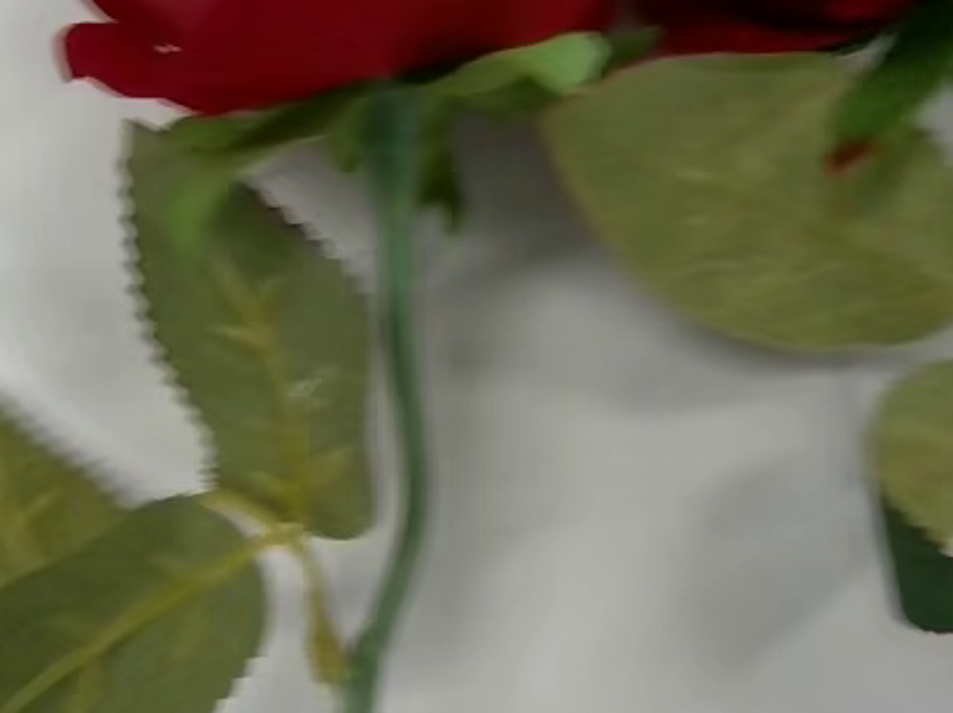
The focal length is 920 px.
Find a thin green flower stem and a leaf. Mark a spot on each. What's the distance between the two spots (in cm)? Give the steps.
Thin green flower stem: pixel (394, 124), depth: about 11.6 cm
Leaf: pixel (728, 196), depth: about 13.6 cm
Offset in the image plane: about 4.8 cm
Depth offset = 13.6 - 11.6 = 2.0 cm
Total distance = sqrt(offset in the image plane^2 + depth offset^2) = sqrt(4.8^2 + 2.0^2) = 5.2 cm
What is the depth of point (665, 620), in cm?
16.3
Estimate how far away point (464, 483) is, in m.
0.160
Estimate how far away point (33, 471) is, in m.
0.154
